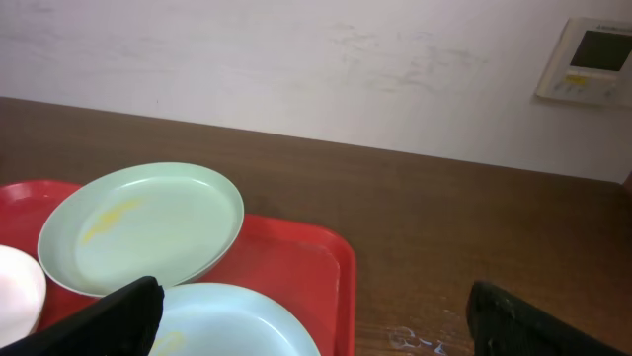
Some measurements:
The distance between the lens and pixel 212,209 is 36.8 cm.
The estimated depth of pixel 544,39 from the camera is 51.8 cm.
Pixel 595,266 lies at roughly 39.4 cm from the camera.
